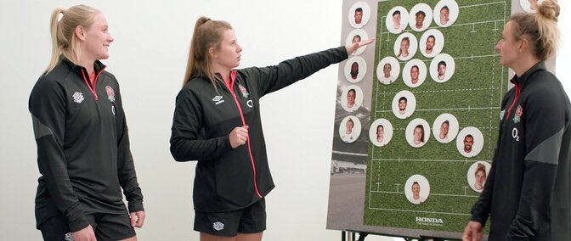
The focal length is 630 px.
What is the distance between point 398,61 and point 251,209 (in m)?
0.93

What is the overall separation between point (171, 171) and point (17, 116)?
2.96 feet

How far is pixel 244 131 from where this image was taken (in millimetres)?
2451

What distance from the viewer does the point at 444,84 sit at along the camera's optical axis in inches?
106

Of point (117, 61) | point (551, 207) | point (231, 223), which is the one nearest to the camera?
point (551, 207)

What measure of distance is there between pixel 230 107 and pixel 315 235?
144 cm

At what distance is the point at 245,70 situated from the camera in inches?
110

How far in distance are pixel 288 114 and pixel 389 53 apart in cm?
105

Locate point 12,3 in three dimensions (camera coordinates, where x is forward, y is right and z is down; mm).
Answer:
(3535, -1537, -658)

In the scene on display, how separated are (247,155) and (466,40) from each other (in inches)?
41.2

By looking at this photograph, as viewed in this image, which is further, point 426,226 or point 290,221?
point 290,221

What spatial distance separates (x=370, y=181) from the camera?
281 cm

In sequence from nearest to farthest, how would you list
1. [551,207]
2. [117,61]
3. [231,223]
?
[551,207] < [231,223] < [117,61]

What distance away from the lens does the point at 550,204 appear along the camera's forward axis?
204 cm

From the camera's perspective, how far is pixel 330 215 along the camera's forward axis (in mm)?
2873

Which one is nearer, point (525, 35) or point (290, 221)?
point (525, 35)

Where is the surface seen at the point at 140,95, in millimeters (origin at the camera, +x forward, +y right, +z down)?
(3625, -836, -145)

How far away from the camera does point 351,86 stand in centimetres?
291

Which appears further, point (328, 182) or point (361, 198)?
point (328, 182)

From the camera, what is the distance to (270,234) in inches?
148

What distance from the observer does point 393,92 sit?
2.81 meters

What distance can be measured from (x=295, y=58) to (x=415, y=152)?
685mm

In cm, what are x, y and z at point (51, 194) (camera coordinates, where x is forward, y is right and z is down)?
(216, -81, 26)
